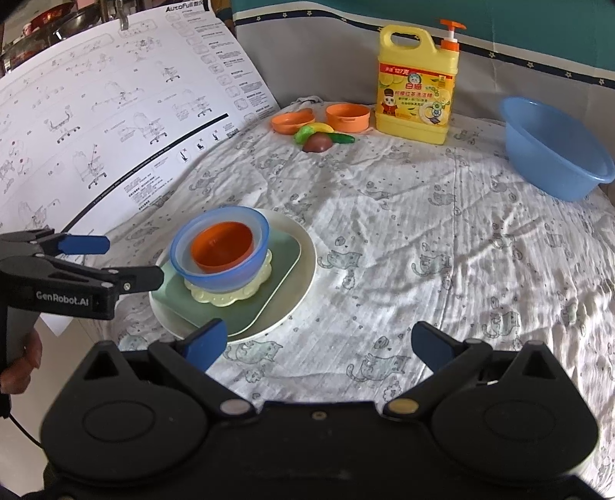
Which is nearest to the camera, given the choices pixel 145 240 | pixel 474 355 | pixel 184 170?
pixel 474 355

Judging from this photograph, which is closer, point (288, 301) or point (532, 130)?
point (288, 301)

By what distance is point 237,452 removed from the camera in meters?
0.04

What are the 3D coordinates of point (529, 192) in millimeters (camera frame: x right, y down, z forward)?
(362, -106, 385)

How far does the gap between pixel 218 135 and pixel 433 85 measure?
0.46 m

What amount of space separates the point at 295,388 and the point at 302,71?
0.75m

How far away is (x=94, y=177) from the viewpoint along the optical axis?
0.38m

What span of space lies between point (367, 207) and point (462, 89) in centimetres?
43.6

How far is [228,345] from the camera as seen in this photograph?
0.24 m

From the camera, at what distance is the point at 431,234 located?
333 mm

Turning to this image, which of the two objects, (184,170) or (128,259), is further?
(184,170)

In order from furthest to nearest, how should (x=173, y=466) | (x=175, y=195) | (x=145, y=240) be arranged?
(x=175, y=195) > (x=145, y=240) > (x=173, y=466)

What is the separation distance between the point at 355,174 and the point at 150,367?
0.40 m

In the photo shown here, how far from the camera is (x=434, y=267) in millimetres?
297

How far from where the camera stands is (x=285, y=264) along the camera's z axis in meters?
0.29

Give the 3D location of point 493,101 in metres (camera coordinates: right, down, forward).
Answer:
(0.398, -0.347, 0.490)

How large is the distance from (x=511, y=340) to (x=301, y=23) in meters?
0.79

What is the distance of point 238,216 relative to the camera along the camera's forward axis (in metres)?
0.29

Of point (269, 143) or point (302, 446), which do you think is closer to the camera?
point (302, 446)

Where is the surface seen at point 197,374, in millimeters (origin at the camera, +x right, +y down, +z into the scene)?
(-32, 32, 67)

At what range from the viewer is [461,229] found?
13.21 inches

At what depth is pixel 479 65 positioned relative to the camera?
46.3 cm

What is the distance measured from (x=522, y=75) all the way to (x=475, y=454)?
0.71 m
